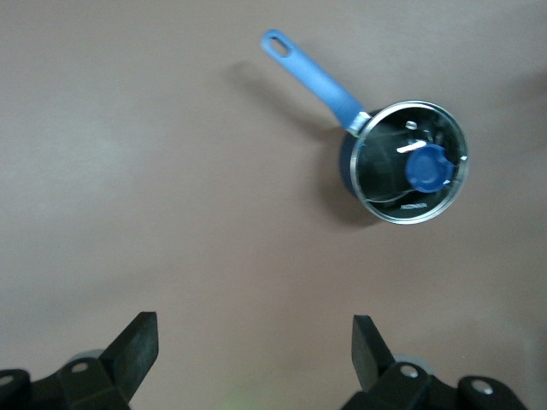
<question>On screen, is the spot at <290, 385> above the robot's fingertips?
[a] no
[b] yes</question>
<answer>a</answer>
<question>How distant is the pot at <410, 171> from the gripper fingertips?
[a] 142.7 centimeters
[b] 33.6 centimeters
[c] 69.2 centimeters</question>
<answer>b</answer>
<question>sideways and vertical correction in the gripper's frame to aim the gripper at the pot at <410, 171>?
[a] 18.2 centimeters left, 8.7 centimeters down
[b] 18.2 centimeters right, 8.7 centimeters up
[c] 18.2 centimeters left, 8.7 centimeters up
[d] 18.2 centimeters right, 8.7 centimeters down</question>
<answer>b</answer>
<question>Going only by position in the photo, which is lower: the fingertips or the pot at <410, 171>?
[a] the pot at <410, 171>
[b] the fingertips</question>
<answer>b</answer>
